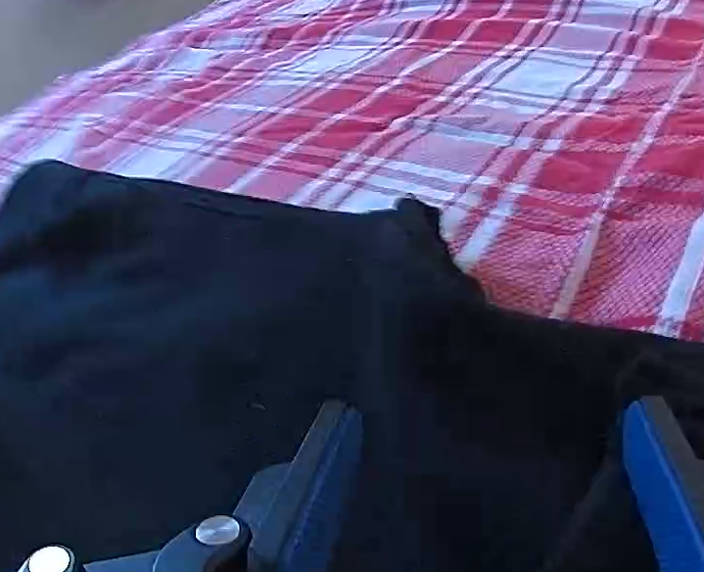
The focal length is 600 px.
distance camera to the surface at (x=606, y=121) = 24.7 centimeters
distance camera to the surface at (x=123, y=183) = 26.8 centimeters
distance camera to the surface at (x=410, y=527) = 11.8 centimeters
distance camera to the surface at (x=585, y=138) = 24.0 centimeters
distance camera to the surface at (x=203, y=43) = 55.5 centimeters
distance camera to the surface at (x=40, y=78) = 134.4 centimeters
